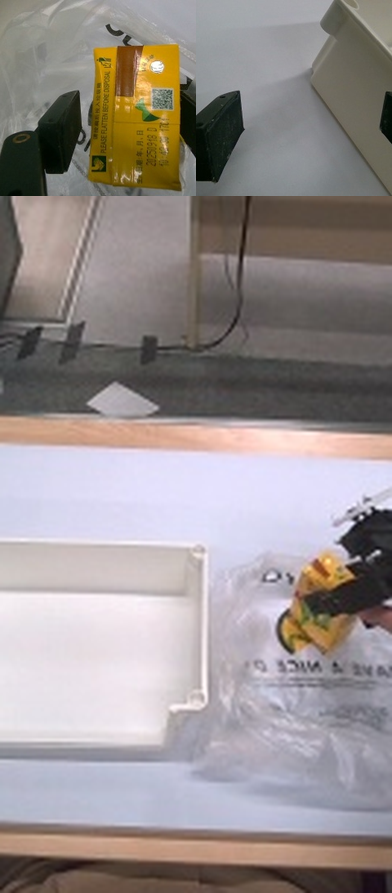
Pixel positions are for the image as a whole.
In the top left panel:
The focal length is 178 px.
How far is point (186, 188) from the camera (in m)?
0.166
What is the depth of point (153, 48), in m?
0.083
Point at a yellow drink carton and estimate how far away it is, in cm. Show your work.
Position in the image: (136, 82)
Endpoints: (91, 117), (180, 117)
Size in pixels = 180 - 91 = 89 px
Real size ≈ 4.0 cm
Distance = focal length * real size / size in pixels = 178 * 4.0 / 89 = 8.0 cm
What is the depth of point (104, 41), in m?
0.198
